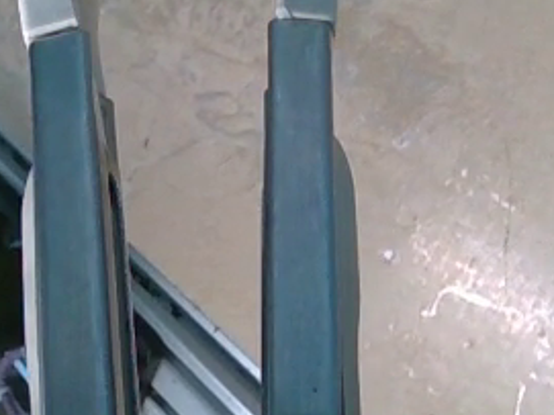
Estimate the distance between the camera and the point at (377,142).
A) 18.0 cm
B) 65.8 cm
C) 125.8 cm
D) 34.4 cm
D) 34.4 cm
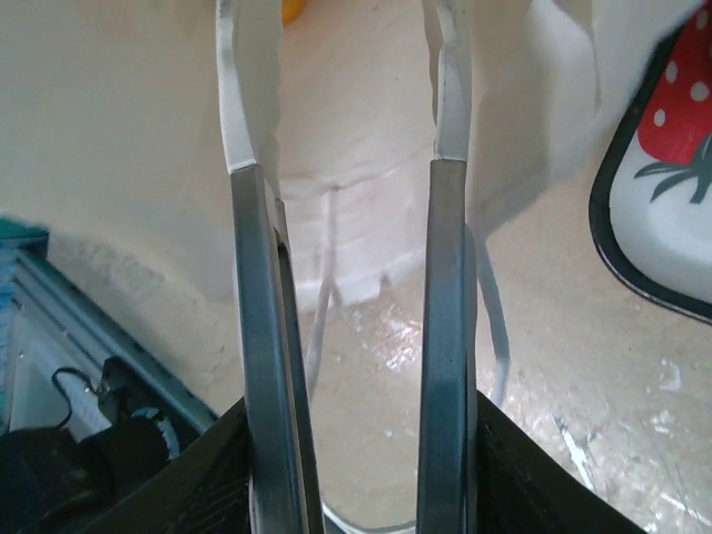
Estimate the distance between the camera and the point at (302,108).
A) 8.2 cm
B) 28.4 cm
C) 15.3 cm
B) 28.4 cm
